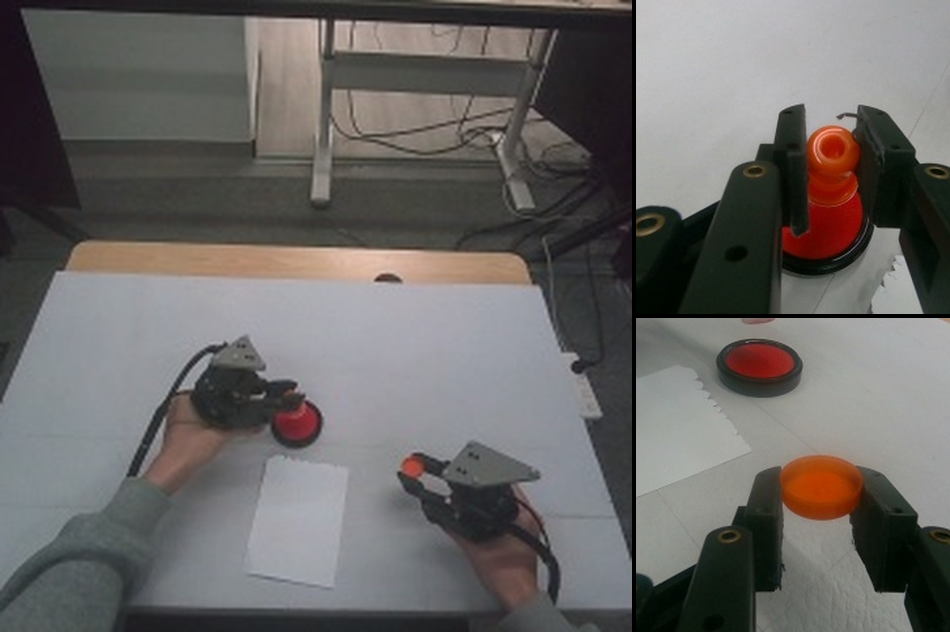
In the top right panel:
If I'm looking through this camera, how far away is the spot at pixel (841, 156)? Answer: Around 9.9 cm.
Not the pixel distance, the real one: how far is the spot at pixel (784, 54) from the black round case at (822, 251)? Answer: Best guess: 16.1 cm.
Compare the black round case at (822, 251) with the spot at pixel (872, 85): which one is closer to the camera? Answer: The black round case at (822, 251) is closest.
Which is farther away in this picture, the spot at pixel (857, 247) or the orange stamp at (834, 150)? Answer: The spot at pixel (857, 247) lies farther out.
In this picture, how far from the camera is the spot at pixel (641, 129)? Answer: It's roughly 17.6 cm from the lens.
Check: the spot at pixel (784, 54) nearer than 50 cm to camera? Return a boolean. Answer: true
